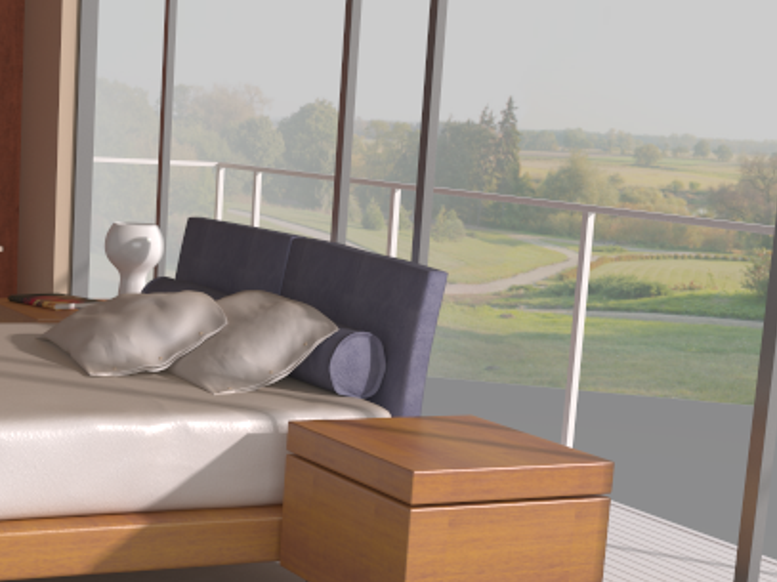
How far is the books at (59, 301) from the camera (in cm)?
659.4
